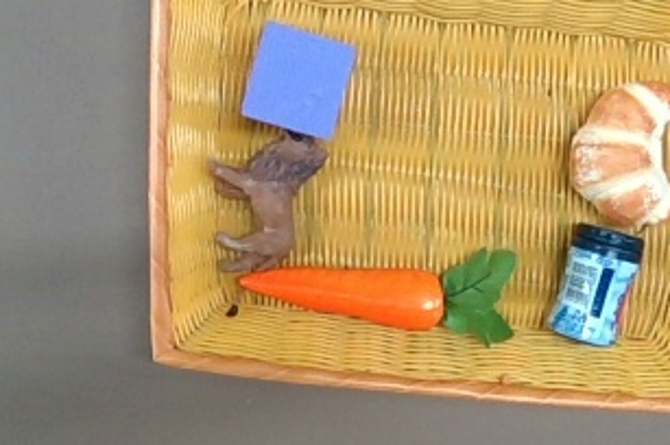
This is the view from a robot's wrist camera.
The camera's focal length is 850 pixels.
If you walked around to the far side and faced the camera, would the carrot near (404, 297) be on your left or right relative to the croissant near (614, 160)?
right
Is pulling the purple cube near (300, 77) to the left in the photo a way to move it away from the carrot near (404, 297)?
yes
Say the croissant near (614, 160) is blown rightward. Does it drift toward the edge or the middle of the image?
the edge
